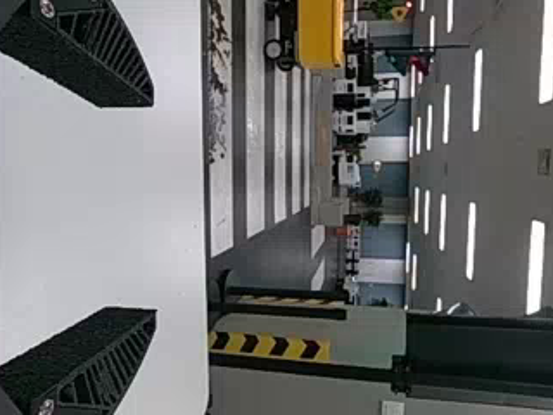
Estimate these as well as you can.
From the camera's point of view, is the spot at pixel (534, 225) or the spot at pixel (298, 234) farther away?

the spot at pixel (298, 234)

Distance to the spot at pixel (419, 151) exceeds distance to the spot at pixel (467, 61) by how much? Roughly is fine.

3.6 m

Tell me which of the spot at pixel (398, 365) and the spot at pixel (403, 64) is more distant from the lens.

the spot at pixel (403, 64)

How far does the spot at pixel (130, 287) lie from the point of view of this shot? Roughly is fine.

0.4 m

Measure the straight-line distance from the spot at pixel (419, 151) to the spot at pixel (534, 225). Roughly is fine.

6.7 m

